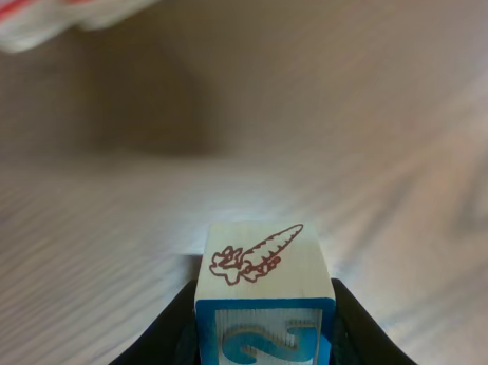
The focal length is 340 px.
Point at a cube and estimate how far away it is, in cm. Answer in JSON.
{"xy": [265, 294], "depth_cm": 7.0}
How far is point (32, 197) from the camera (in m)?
0.15
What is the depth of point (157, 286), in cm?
16.4
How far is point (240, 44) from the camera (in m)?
0.16
